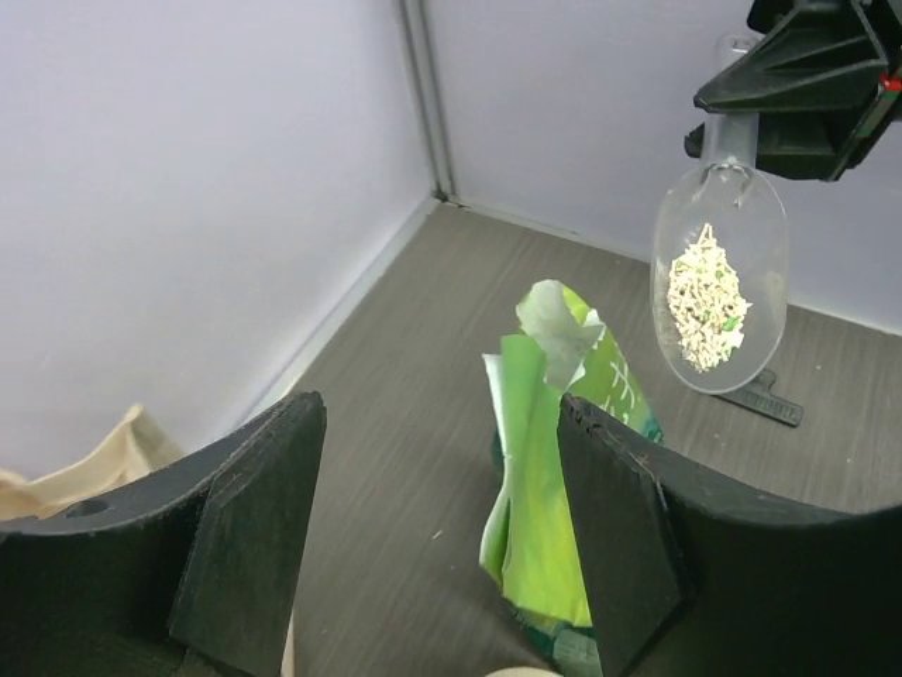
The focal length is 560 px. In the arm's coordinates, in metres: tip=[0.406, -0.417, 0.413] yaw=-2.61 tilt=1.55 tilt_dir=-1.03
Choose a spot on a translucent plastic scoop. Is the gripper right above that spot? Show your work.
Translucent plastic scoop: at (722, 229)
Spot straight below the gripper: (485, 554)
Error right in the image ≈ 0.123 m
Error up in the image ≈ 0.123 m
Image right, in the arm's axes = (cos(yaw), sin(yaw)) = (cos(-2.61), sin(-2.61)) = (-0.862, -0.507)
Image up, in the arm's axes = (-sin(yaw), cos(yaw)) = (0.507, -0.862)
Move = error right × image right + error up × image up = 0.123 × (-0.862, -0.507) + 0.123 × (0.507, -0.862) = (-0.044, -0.168) m
Goal = tip + move = (0.406, -0.417) + (-0.044, -0.168) = (0.362, -0.585) m
Distance to move = √((-0.044)² + (-0.168)²) = 0.174 m
Lined up (within 0.02 m)? 0.174 ≥ 0.02, so no
